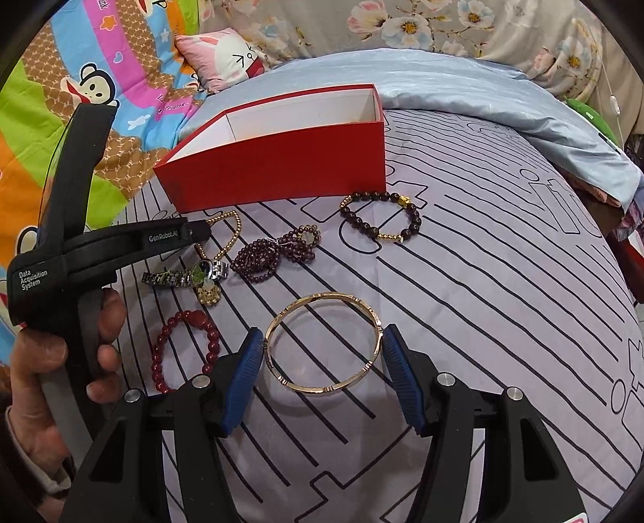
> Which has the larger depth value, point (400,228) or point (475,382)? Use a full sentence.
Of point (400,228) and point (475,382), the camera is farther from point (400,228).
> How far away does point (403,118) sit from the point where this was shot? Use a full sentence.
Measured from the camera, point (403,118) is 12.4 inches away.
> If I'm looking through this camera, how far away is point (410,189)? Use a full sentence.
From the viewpoint of this photo, point (410,189) is 8.0 inches away.
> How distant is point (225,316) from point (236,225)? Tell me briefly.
Straight-line distance, point (236,225) to point (225,316): 3.6 inches.
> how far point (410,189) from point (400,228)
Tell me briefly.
Straight-line distance, point (410,189) to point (400,228): 2.0 inches.
